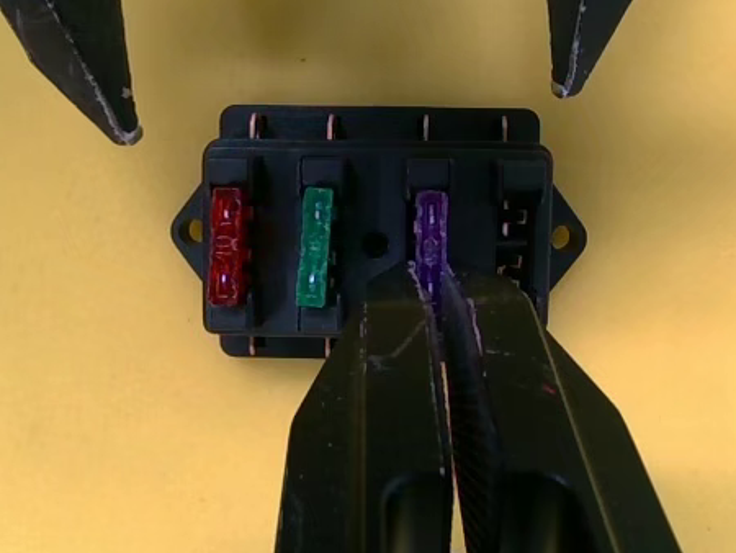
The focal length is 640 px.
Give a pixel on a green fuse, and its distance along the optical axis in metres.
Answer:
(318,246), 0.119 metres

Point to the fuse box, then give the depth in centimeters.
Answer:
[378,228], 12.3 centimeters

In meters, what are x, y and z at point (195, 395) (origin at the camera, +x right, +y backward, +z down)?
(-0.038, -0.144, 0.026)

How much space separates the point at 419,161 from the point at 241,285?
0.041 m

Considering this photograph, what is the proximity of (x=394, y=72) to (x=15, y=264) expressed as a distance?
0.309ft

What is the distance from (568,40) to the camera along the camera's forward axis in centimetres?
9.6

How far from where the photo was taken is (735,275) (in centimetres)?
14.0

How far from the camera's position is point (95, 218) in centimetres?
14.0

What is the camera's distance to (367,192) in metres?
0.122

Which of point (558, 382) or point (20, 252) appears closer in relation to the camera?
point (558, 382)

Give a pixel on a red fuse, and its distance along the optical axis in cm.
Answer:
(228, 246), 11.9 cm

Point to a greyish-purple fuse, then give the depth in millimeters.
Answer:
(430,233), 113 millimeters

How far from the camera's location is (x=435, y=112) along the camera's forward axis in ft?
0.423

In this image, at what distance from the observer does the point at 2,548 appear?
0.150m

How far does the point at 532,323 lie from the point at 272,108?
0.251 ft

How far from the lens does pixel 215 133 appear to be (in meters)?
0.139

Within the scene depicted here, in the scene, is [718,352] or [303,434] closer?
[303,434]

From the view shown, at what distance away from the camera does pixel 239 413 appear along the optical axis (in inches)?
5.69

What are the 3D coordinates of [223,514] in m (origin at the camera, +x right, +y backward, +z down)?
(-0.032, -0.147, 0.053)

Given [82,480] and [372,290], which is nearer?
[372,290]
